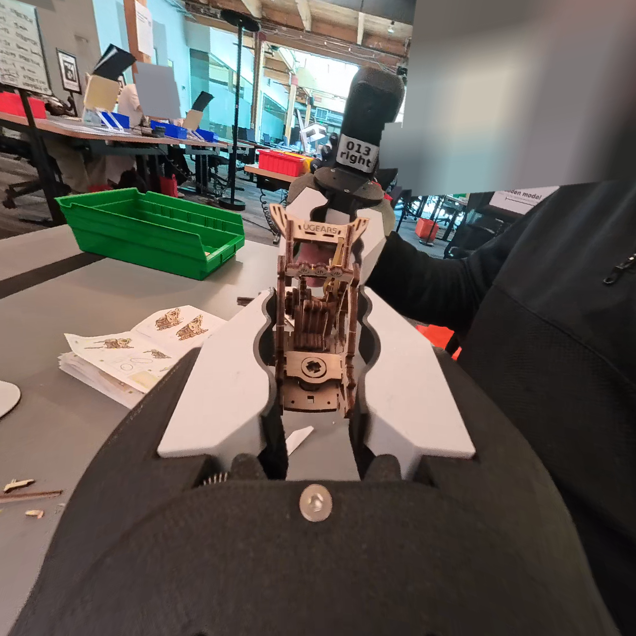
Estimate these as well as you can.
Please compare the wooden gear model at (316, 330) and the grey worktop at (41, 309) and say which is nearer to the camera. Tell me briefly.

It looks like the wooden gear model is nearer.

checking depth order, the surface at (457, 253) or the surface at (617, 352) nearer the camera? Tell me briefly.

I'd say the surface at (617, 352).

What's nearer the camera in this picture, the surface at (465, 417) or the surface at (9, 282)? Tell me briefly.

The surface at (465, 417), by the look of it.

how far is the surface at (58, 217) from the grey worktop at (41, 309) in real life
Tell me briefly.

roughly 237.2cm

Camera distance of the surface at (58, 217)? Tell me briefly.

Its depth is about 201.9cm.

